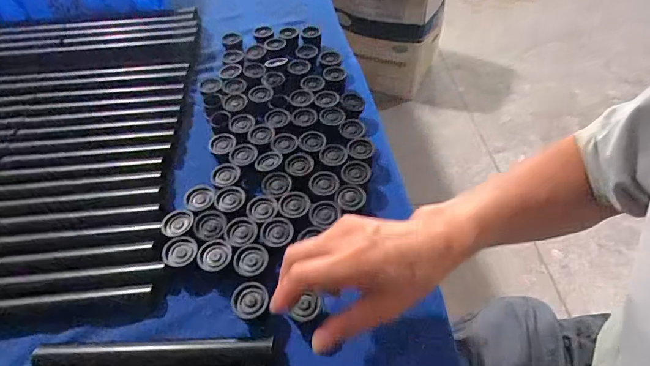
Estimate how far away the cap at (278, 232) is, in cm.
41.9
